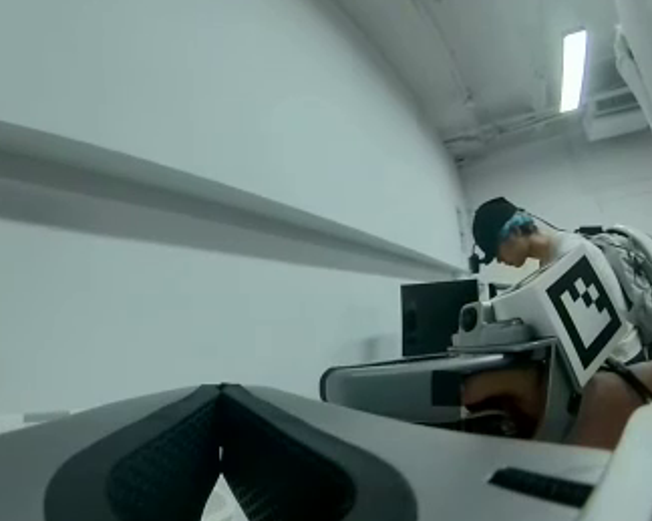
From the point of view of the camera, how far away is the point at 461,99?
10.446 feet

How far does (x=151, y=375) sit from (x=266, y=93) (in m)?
0.970

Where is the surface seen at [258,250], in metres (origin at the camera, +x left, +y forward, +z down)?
(0.230, 1.045, -0.033)

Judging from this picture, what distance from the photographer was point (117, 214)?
2.039 feet

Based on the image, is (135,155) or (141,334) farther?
(141,334)

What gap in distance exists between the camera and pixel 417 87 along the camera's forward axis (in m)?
2.958

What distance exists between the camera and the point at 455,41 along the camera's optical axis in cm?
250.3

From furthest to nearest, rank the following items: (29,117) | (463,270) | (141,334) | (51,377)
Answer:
(463,270) > (141,334) > (51,377) > (29,117)

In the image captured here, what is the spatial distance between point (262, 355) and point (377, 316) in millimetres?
940

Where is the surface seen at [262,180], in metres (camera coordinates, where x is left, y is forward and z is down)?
(0.183, 0.884, -0.243)

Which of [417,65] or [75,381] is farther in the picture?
[417,65]

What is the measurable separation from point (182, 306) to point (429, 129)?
3362mm

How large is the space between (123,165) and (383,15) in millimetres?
2435

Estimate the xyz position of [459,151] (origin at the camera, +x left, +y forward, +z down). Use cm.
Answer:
(-196.9, 430.0, -148.2)

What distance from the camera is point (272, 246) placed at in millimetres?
1109

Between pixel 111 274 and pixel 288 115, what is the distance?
2.701 feet

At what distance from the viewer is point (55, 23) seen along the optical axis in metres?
0.363

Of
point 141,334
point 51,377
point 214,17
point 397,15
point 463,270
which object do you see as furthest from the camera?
point 463,270

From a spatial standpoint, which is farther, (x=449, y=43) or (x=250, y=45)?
(x=449, y=43)

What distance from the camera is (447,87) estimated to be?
300.7 centimetres

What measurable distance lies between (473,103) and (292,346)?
328.7cm

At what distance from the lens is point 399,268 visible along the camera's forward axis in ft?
7.172

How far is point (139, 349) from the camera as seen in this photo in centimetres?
65.5
